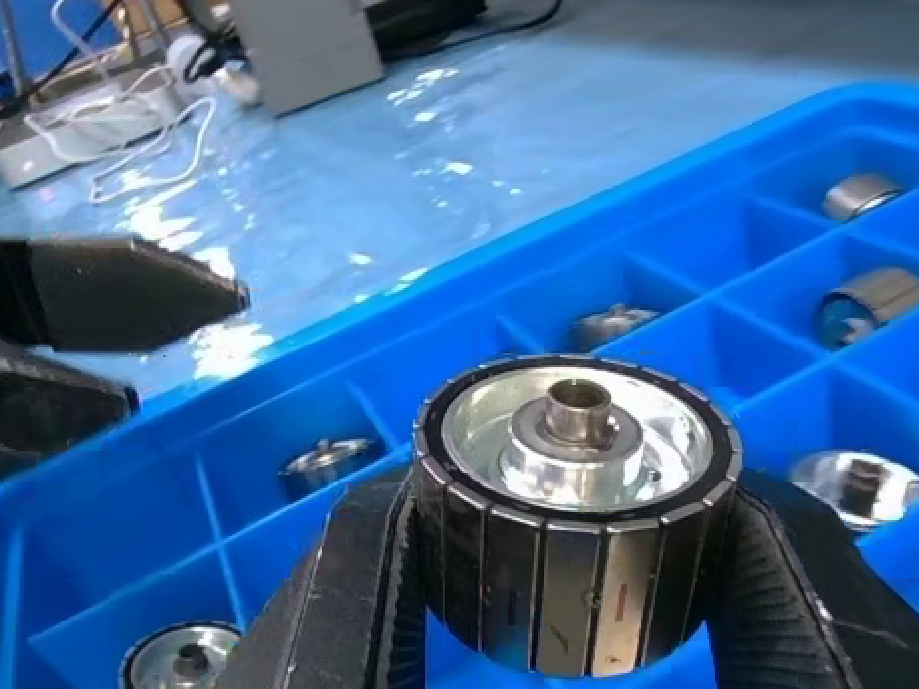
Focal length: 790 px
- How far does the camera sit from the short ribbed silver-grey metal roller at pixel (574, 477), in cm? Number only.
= 7.9
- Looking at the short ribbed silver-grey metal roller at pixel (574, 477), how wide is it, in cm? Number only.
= 3.2
